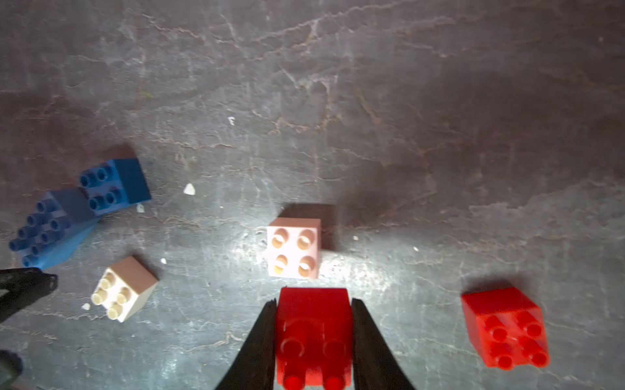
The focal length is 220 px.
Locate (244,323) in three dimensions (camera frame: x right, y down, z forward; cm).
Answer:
(-5.1, 9.9, 17.5)

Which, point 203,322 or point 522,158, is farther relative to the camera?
point 203,322

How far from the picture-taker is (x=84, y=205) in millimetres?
180

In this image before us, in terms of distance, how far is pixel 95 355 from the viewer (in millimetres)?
211

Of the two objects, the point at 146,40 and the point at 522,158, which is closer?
the point at 522,158

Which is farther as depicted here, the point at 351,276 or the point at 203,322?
the point at 203,322

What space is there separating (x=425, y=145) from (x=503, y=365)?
12.2cm

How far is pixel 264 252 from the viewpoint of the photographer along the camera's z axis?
16.3 cm

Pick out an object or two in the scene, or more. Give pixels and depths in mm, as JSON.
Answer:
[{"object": "red brick", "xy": [312, 340], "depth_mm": 86}]

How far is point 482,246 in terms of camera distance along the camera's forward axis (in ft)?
0.45

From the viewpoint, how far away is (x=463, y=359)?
0.488ft

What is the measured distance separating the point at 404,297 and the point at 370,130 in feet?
0.35

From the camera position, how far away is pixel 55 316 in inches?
8.38

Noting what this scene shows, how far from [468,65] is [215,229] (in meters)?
0.19

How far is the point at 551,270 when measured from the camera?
131 millimetres

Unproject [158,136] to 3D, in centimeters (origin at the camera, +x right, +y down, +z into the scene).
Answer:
(-11.2, -3.8, 16.4)

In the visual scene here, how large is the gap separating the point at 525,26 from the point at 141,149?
0.833 ft

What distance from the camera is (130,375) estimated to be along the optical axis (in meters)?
0.21
